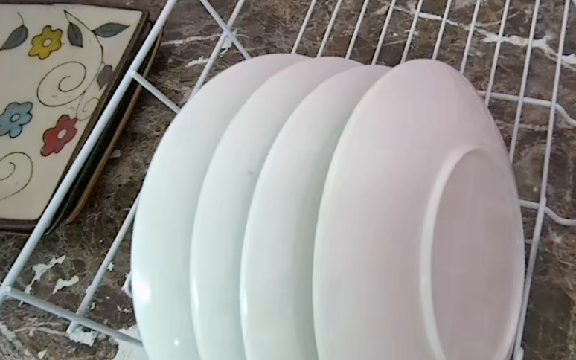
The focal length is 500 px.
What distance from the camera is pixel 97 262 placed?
17.94 inches

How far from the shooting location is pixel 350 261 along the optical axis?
194 millimetres

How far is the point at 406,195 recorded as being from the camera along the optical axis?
201 millimetres

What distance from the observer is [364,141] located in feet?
0.657

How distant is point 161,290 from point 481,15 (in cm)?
35.9

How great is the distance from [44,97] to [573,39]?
0.475 metres

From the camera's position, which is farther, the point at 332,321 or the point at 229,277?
the point at 229,277

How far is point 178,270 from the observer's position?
222 mm

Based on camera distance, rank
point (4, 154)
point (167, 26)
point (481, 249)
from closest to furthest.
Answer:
point (481, 249) → point (4, 154) → point (167, 26)

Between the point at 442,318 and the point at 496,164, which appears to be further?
the point at 496,164

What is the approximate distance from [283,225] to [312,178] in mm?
21

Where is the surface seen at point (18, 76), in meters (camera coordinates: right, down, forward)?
(-0.239, -0.091, 0.539)

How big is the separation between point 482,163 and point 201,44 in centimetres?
36.4

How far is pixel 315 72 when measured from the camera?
9.17 inches

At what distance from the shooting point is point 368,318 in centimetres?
19.5

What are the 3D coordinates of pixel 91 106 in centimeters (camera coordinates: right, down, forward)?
(-15.9, -5.9, 47.8)

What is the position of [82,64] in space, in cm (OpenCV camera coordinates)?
(-18.0, -10.1, 52.0)

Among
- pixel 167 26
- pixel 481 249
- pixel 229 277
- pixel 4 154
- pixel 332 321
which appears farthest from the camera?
pixel 167 26

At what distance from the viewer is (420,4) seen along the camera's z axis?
457mm

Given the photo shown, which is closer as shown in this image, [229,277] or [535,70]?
[229,277]

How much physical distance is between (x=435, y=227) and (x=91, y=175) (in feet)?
1.124

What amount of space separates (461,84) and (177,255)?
15.2 cm

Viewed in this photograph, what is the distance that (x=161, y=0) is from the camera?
0.578 metres
